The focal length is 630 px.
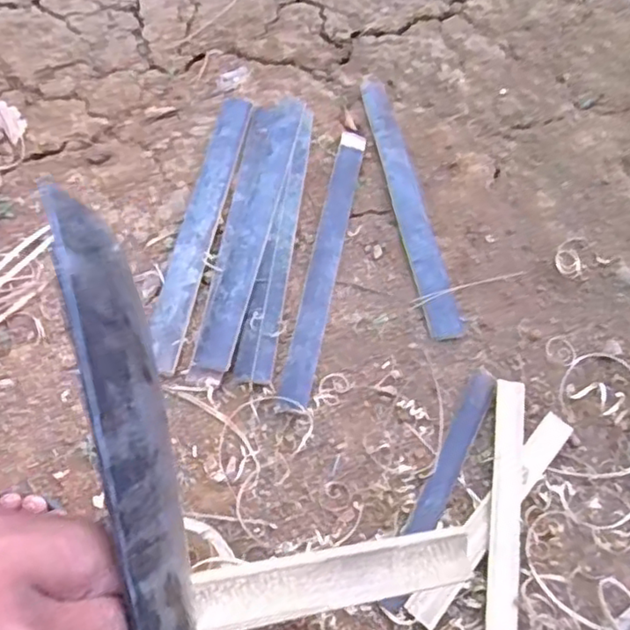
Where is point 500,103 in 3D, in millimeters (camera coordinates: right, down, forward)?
(231, -263, 791)

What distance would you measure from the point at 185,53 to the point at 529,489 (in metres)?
0.683

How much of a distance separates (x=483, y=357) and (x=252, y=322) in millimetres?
226

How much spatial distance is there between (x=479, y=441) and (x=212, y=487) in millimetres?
239

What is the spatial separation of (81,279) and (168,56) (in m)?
0.711

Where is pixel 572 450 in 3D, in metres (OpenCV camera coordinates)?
(0.235, 0.123, 0.580)

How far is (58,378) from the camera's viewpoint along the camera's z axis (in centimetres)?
58.7

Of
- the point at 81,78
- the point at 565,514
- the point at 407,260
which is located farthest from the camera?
the point at 81,78

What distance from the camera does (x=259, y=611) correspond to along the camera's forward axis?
10.50 inches

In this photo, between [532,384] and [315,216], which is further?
[315,216]

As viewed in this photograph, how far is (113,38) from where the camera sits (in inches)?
33.43

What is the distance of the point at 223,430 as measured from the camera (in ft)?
1.853

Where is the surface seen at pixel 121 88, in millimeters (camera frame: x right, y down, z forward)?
(-245, -288, 807)

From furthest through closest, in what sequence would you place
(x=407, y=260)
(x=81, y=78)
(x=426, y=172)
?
(x=81, y=78), (x=426, y=172), (x=407, y=260)

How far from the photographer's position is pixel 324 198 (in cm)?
70.2

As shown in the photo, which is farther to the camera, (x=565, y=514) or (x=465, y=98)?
(x=465, y=98)

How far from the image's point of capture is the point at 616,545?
0.536m

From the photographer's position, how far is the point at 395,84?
803mm

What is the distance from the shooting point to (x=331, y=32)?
0.871 m

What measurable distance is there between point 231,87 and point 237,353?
0.385 meters

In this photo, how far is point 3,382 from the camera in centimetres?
58.3

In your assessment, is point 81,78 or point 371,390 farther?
point 81,78

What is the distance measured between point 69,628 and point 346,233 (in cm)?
51.5
